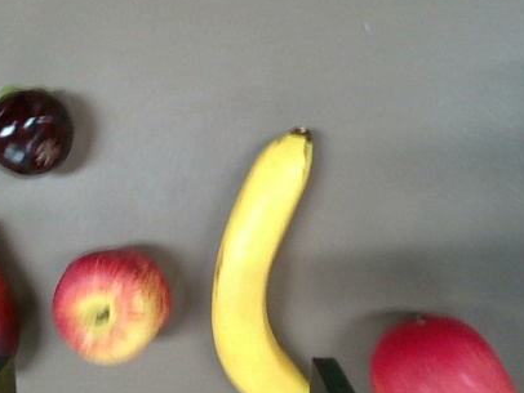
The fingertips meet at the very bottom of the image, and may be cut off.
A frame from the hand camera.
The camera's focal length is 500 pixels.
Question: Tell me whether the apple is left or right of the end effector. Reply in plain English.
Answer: Should be left.

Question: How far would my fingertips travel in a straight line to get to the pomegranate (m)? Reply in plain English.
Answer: It measures 0.178 m.

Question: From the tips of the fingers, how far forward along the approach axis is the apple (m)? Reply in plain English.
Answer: Close to 0.143 m.

